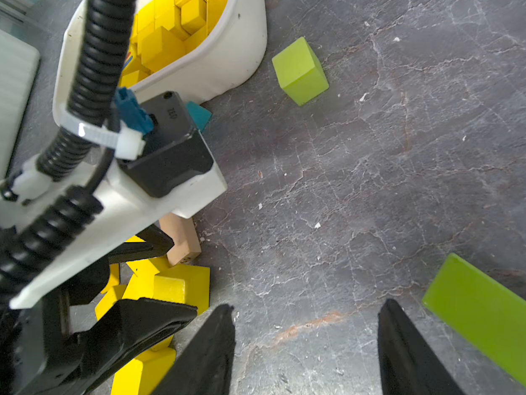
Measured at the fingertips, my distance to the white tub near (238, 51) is 20.1 cm.
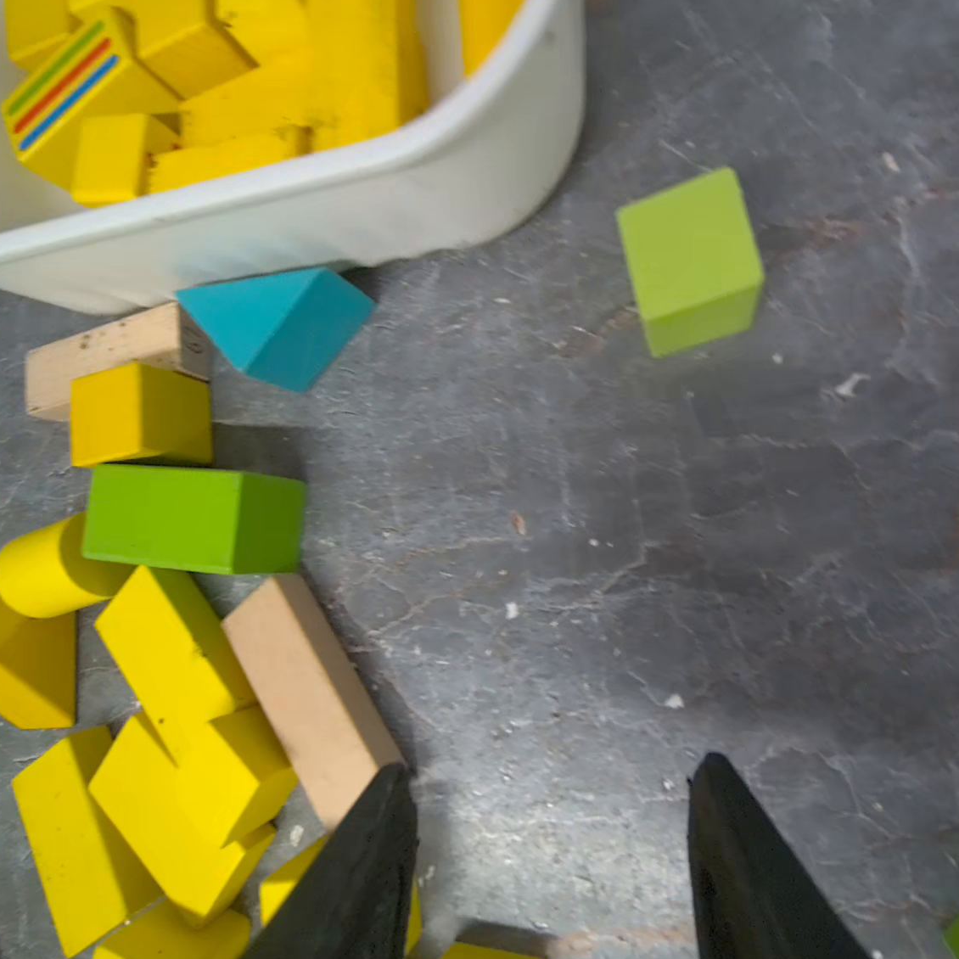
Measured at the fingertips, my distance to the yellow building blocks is 15.8 cm.
